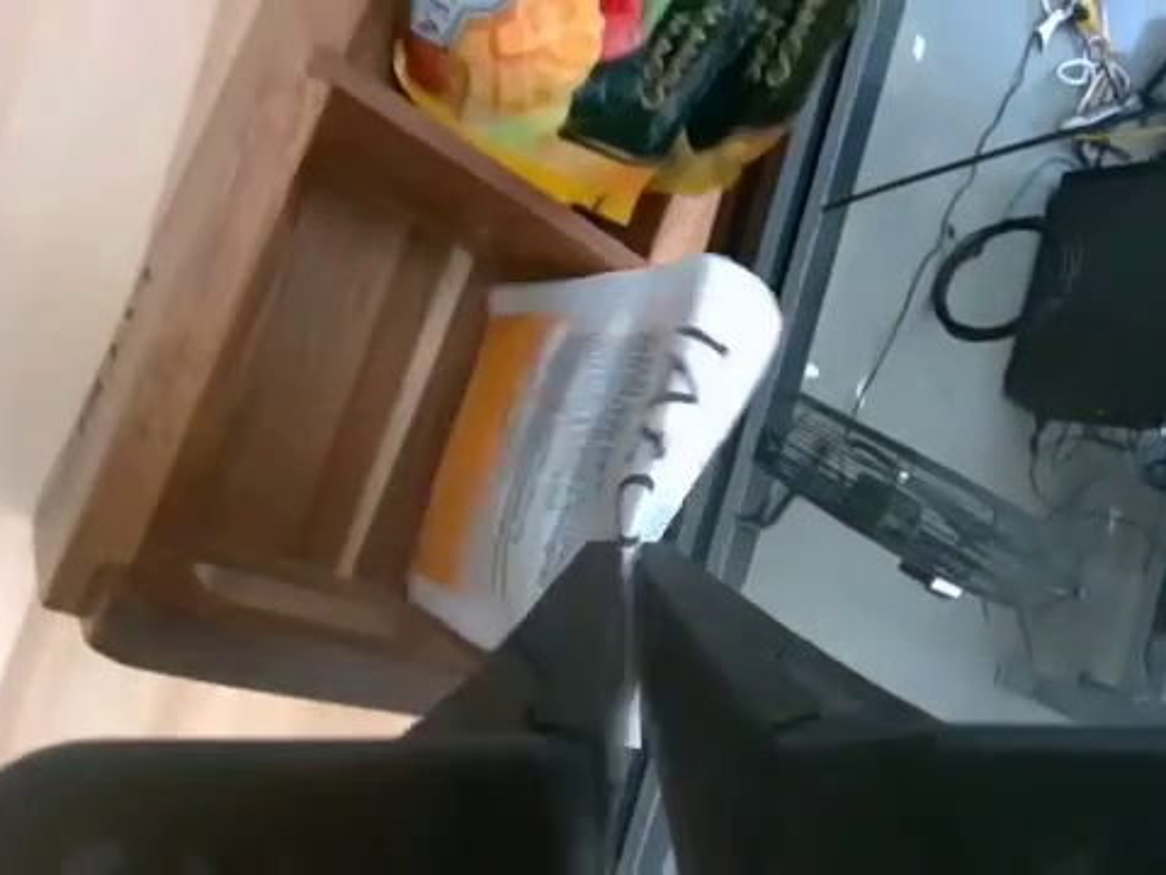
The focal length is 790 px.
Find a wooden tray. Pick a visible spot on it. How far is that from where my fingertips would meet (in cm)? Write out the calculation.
Where the fingertips would meet: at (635, 577), depth ≈ 10.9 cm
Wooden tray: at (239, 484), depth ≈ 14.8 cm
Forward = object depth − fingertip depth = 14.8 − 10.9 = 3.9 cm
Right of the fingertips ≈ -7.1 cm
Down from the fingertips ≈ -1.1 cm
Distance = √(forward² + right² + down²) = √(3.9² + (-7.1)² + (-1.1)²) = 8.2 cm
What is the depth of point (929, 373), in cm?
173.0
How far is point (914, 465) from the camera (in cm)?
117.5
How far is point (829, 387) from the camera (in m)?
1.550
